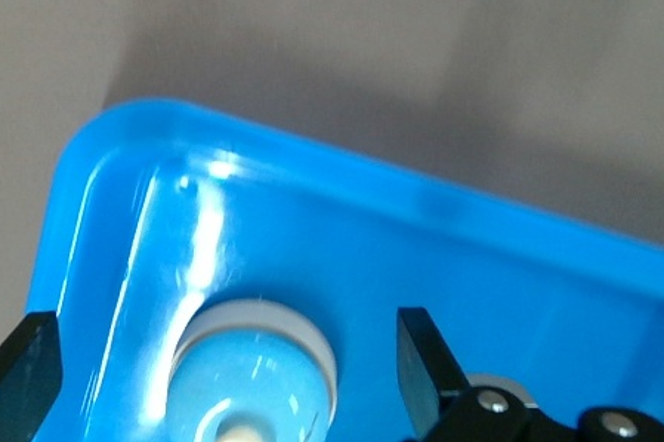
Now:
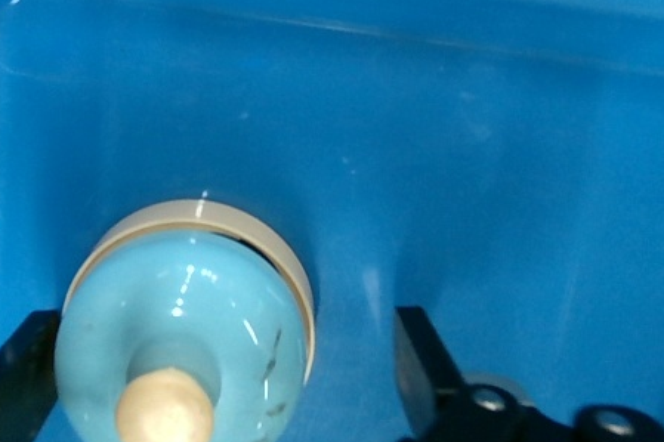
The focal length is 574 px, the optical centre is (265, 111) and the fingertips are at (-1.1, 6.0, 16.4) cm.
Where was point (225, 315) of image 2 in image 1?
[280, 392]
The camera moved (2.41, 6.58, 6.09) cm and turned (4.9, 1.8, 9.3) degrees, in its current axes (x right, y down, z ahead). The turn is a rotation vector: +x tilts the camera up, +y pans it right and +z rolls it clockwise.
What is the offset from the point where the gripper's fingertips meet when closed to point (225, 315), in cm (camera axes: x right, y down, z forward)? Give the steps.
Match in image 1: (280, 392)
Lens distortion: small
With the camera's turn undone = (280, 392) rotated by (-4.9, -1.8, -9.3) degrees = (314, 450)
Shift in y = 450 − 315 = 135 px
Pixels from centre = 450 − 111 = 339 px
Depth = (focal length × move down − pixels from centre × move ahead) / shift = (574 × 6.58 − 339 × 6.09) / 135 = (3776.92 − 2064.51) / 135 = 1712.41 / 135 = 12.7 cm
Right of the camera = (x − centre x) × depth / focal length = (225 − 265) × 12.7 / 574 = -0.9 cm
Down from the camera = (y − centre y) × depth / focal length = (315 − 111) × 12.7 / 574 = 4.5 cm
From the fingertips = (right, down, depth) − fingertips = (-0.9, 4.5, 12.7) − (-1.1, 6.0, 16.4) = (0.2, -1.5, -3.7) cm
Would closing now pinch that exact spot? no
